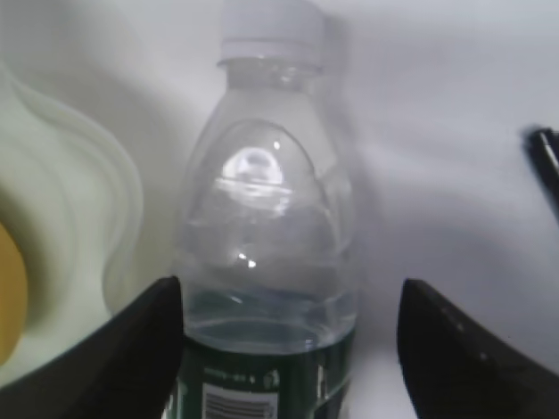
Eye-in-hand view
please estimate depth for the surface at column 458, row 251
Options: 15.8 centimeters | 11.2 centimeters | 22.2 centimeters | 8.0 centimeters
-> 15.8 centimeters
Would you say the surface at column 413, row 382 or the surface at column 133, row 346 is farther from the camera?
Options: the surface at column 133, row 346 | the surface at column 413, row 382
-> the surface at column 413, row 382
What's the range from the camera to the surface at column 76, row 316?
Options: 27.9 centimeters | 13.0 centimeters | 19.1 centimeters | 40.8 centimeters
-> 19.1 centimeters
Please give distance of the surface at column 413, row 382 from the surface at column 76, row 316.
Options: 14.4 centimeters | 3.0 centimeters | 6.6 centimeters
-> 14.4 centimeters
